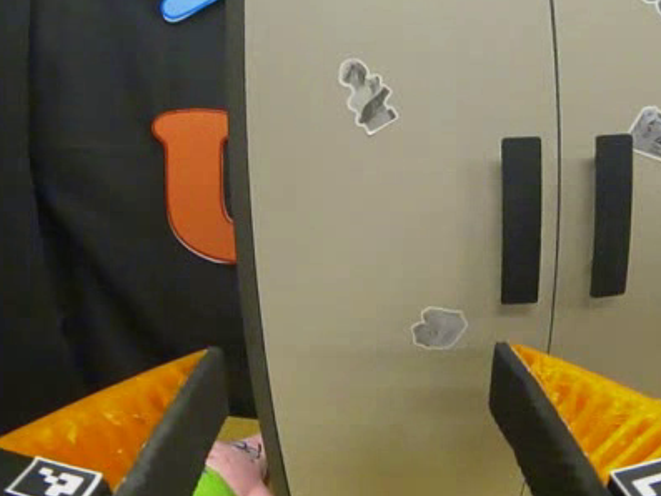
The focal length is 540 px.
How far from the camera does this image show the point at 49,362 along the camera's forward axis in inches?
40.01

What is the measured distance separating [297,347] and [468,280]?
0.558 ft

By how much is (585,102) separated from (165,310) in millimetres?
920

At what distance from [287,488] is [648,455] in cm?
56.2

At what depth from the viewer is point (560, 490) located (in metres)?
0.095

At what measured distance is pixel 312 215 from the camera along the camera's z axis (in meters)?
0.447

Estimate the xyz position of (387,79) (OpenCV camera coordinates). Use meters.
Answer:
(0.045, -0.153, 0.404)

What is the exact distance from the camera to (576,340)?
0.457m

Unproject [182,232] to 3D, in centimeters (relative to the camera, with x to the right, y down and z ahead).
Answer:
(-28.6, -2.6, 101.1)

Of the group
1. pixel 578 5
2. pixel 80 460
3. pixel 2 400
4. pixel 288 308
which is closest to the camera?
pixel 80 460

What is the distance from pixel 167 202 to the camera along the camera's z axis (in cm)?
99.6

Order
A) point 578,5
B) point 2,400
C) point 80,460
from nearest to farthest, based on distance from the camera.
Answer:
point 80,460 < point 578,5 < point 2,400

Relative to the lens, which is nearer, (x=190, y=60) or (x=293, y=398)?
(x=293, y=398)

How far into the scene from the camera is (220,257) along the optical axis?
101.7 cm

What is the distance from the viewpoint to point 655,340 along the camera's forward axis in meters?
0.444

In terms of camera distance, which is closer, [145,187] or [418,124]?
[418,124]

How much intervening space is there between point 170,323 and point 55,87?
59.4 centimetres

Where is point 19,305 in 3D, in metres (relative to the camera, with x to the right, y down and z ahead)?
(-0.611, 0.165, 0.935)

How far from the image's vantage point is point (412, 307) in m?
0.466

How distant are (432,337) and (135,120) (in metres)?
0.760

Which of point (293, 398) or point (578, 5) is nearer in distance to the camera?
point (578, 5)

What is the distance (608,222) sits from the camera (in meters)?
0.402

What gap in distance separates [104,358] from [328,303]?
844 mm
